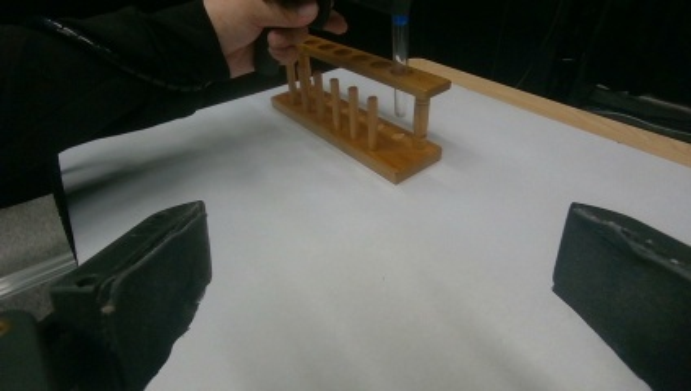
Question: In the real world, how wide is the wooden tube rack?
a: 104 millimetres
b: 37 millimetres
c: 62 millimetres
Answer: a

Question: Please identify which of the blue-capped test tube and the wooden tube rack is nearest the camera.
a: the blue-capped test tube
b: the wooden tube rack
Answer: a

